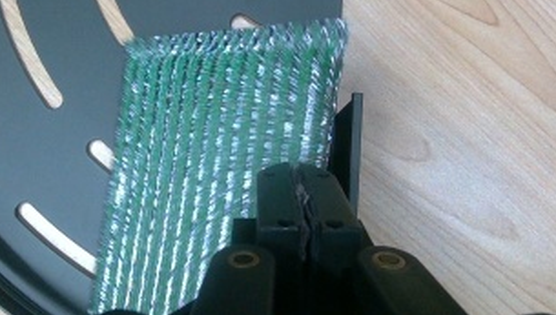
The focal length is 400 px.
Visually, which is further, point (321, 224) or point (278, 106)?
point (278, 106)

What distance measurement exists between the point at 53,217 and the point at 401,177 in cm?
14.8

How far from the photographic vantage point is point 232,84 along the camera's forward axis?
14.0 cm

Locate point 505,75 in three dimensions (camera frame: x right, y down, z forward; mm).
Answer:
(97, -35, 177)

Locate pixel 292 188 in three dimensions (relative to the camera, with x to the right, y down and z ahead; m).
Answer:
(0.003, 0.008, 0.097)

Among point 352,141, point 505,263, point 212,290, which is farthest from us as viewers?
point 505,263

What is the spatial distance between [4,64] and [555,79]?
0.24 m

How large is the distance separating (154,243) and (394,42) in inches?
5.11

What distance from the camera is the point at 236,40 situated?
0.14 meters

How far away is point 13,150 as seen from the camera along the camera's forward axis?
0.16 m

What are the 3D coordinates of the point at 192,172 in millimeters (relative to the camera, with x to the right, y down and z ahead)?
(-31, 5, 143)

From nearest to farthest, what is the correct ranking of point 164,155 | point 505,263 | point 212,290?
point 212,290
point 164,155
point 505,263

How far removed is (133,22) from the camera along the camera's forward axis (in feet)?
0.56

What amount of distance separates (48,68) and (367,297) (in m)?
0.16

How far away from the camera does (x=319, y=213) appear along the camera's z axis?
84 mm

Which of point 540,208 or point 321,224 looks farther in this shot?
point 540,208

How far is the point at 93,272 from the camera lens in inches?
6.26

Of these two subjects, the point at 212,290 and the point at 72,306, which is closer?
the point at 212,290

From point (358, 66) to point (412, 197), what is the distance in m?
0.06

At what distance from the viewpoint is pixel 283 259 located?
7.9 centimetres

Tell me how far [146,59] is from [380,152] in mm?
105

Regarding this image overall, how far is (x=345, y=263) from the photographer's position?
0.259 feet

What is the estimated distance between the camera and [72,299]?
15.8cm
